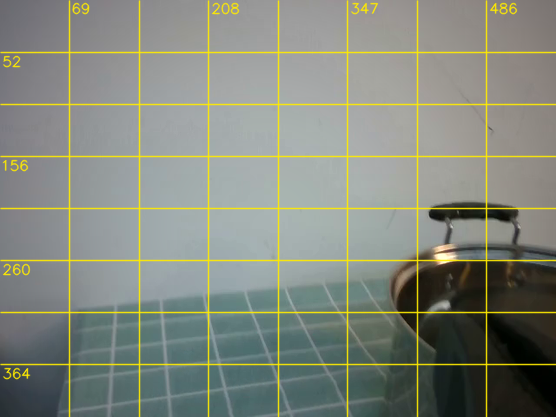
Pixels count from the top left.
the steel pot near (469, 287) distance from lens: 18.3 inches.
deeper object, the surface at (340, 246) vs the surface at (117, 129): The surface at (340, 246).
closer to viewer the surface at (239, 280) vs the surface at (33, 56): The surface at (33, 56).
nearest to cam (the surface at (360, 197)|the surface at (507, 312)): The surface at (507, 312).
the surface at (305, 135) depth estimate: 22.0 inches.
